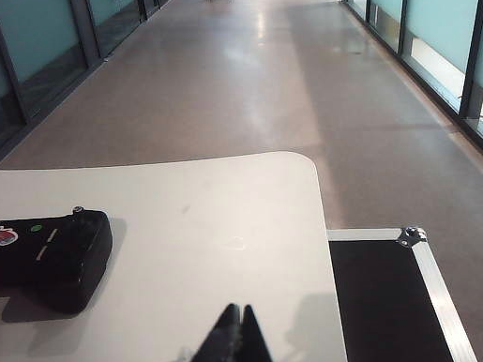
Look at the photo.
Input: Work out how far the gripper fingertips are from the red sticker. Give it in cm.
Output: Around 41.8 centimeters, I'd say.
